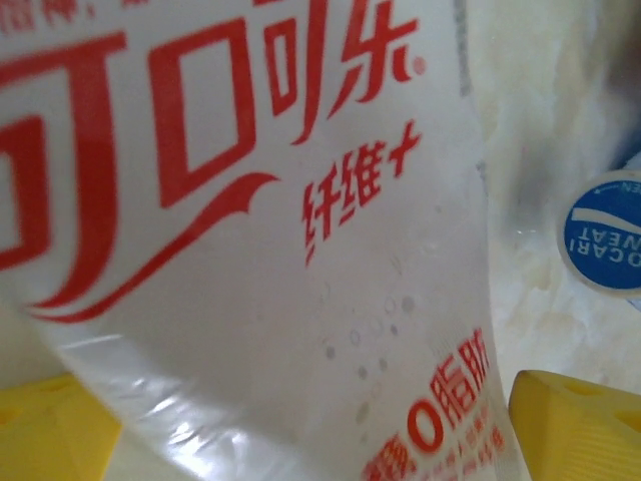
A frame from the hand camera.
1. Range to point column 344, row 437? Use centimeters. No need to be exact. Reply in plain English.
The depth is 7 cm.
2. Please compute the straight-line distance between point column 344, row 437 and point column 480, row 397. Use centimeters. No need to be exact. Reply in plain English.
It's about 3 cm.
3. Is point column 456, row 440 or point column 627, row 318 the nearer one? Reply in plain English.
Should be point column 456, row 440.
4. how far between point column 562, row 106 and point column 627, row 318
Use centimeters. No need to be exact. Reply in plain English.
12 cm
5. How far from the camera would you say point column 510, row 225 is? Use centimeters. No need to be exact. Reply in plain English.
About 12 cm.
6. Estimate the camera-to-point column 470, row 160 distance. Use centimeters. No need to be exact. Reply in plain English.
Roughly 11 cm.
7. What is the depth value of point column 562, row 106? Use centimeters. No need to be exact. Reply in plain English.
I'd say 11 cm.
